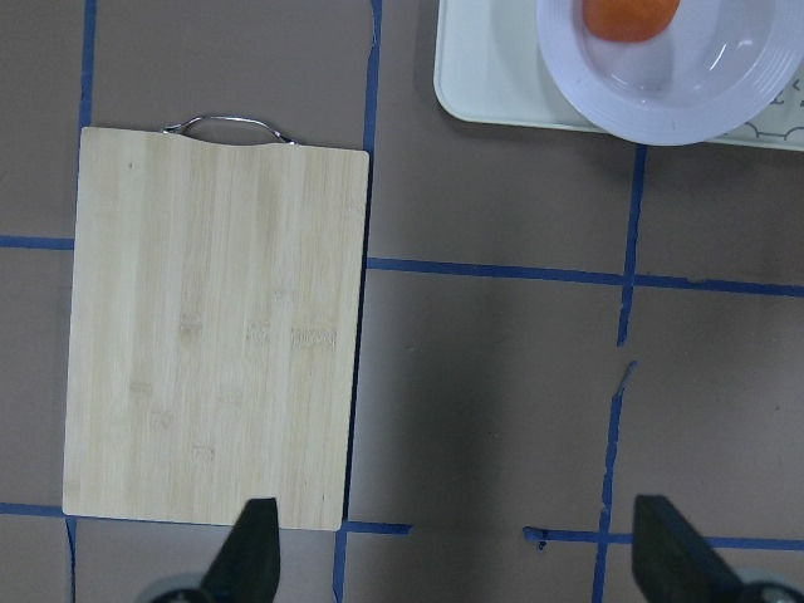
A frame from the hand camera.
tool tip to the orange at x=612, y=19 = 43 centimetres
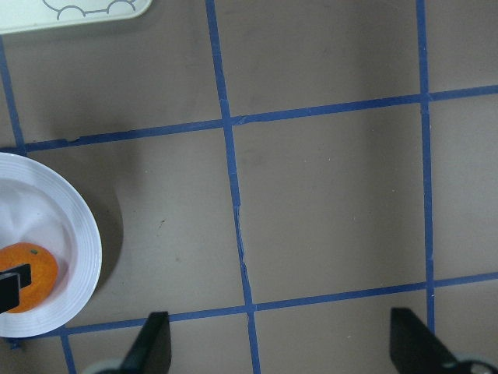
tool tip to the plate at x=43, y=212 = 38 centimetres
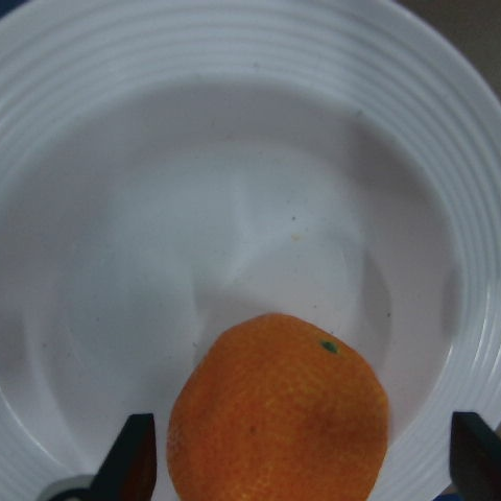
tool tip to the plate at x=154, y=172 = 10 centimetres
